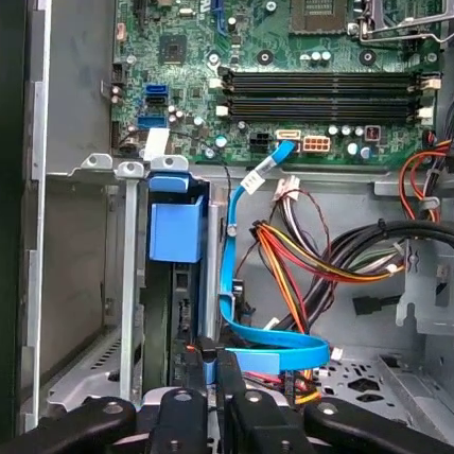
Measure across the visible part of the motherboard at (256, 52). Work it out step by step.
True size ≈ 24.3 cm
Edges: (115, 49), (441, 58)
Size in pixels = √((441 − 115)² + (58 − 49)²) = 326 px
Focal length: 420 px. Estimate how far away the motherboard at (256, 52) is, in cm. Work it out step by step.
Depth = focal length × true size / size in pixels = 420 × 24.3 / 326 = 31.3 cm
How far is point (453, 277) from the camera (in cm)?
26.2
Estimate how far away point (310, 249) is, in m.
0.293
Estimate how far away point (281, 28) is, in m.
0.316
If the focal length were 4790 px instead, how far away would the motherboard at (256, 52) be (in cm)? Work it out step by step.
Depth = focal length × true size / size in pixels = 4790 × 24.3 / 326 = 357.0 cm
